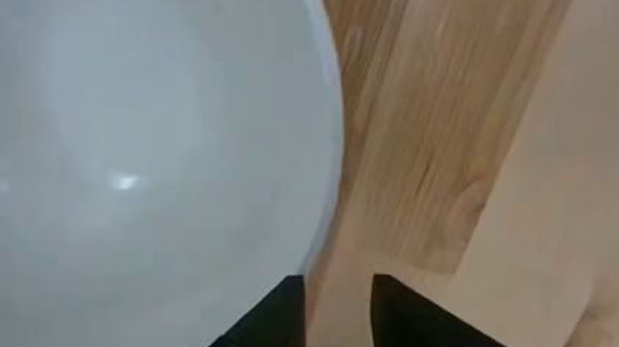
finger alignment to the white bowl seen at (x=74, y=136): Left 9.4cm, up 2.2cm
